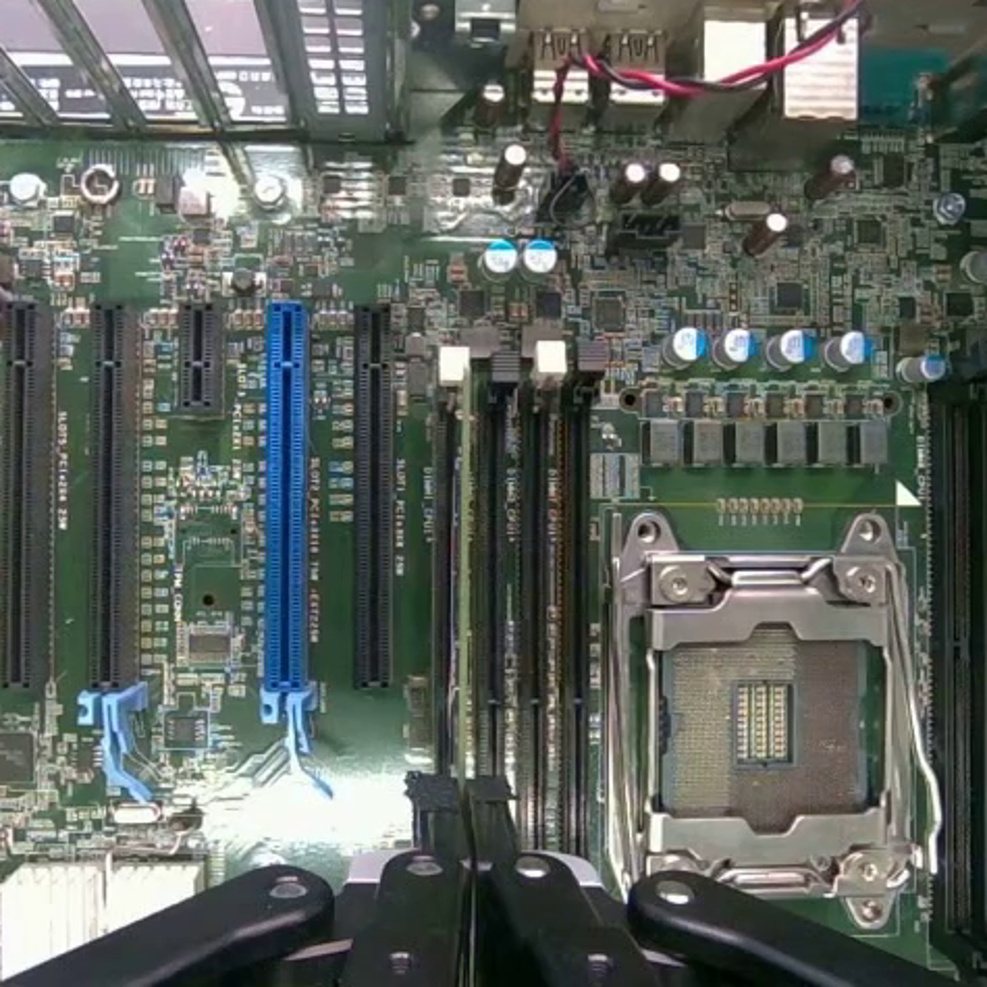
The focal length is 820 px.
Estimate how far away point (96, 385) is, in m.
0.195
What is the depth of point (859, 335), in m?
0.198
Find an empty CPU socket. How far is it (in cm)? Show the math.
Pixel: (765, 705)
Endpoints: (769, 879), (775, 553)
Size in pixels = sqrt((775 - 769)^2 + (879 - 553)^2) = 326 px
Real size: about 7.9 cm
Distance = focal length * real size / size in pixels = 820 * 7.9 / 326 = 19.9 cm
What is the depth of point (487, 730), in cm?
19.8
